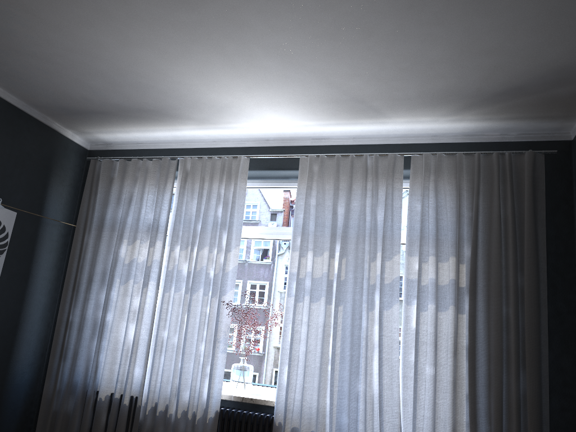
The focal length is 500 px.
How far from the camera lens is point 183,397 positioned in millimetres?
3844

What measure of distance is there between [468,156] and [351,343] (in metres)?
1.64

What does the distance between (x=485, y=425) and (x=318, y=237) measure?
5.63 ft

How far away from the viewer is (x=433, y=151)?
13.1 feet

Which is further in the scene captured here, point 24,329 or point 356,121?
point 24,329

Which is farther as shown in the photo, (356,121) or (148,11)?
(356,121)

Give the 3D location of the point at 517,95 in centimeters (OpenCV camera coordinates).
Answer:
(152, -85, 330)

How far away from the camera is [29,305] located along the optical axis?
4.30 meters

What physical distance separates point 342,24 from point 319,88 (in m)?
0.73

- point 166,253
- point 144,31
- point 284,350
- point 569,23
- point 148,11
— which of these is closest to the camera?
point 569,23

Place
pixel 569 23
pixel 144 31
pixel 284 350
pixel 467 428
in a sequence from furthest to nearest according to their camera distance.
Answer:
pixel 284 350 → pixel 467 428 → pixel 144 31 → pixel 569 23

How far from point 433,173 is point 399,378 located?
1526mm

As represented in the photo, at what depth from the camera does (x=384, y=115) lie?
375 centimetres

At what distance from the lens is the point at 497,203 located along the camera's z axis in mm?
3551

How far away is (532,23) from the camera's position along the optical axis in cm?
259

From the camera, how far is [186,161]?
4357 mm

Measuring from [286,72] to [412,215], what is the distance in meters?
1.40

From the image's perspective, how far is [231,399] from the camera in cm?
389

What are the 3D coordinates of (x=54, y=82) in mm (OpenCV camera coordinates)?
(-1752, -1059, 3747)

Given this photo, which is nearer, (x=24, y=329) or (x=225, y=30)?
(x=225, y=30)

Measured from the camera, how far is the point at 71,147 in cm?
474

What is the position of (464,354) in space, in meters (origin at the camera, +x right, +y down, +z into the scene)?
(1.19, 0.88, 3.37)

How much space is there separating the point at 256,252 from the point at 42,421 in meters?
2.26
